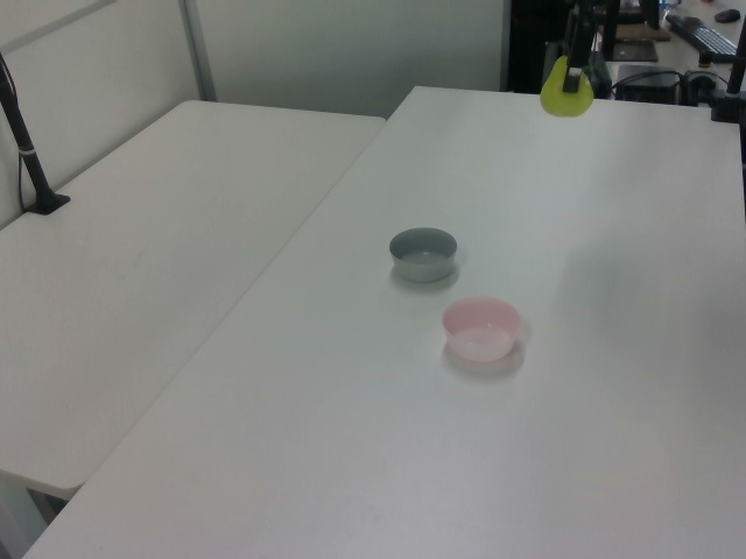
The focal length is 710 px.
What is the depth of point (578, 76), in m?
1.054
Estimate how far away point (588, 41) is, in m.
0.999
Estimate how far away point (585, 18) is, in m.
1.011
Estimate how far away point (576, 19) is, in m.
1.017
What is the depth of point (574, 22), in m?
1.033
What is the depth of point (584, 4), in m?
1.002
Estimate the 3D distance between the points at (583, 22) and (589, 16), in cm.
1.7
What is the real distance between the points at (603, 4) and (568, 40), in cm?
6.5
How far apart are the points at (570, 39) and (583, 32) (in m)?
0.044
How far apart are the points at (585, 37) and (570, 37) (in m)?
0.042
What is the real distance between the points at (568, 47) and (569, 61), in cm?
3.0
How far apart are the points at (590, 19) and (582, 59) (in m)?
0.056
